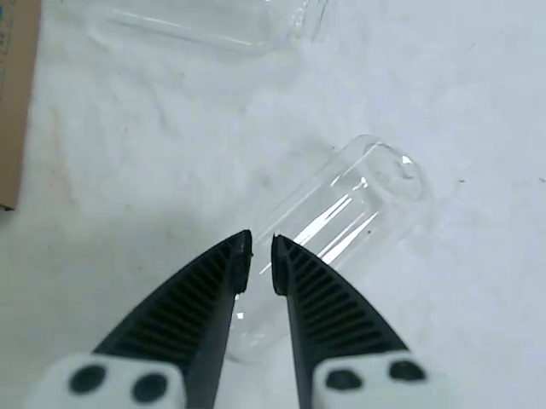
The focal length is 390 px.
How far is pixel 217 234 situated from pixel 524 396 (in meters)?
0.151

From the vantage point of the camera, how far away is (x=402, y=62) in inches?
7.65

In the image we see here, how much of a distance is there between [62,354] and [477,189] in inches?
7.69

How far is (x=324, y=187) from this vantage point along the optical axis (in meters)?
0.179

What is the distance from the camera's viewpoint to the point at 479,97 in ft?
0.638

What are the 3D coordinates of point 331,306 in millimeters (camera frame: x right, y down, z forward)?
(16, 28, 100)

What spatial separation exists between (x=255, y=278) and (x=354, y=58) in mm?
117

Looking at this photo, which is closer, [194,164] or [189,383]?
[189,383]

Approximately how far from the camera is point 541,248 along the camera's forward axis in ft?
0.593

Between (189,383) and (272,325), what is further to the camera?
(272,325)

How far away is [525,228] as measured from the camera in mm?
182

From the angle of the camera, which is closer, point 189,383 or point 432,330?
point 189,383

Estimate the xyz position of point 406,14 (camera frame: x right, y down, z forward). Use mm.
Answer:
(71, -95, 200)

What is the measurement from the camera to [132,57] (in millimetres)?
183

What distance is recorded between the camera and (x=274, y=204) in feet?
0.574

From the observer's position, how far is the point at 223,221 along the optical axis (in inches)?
6.75
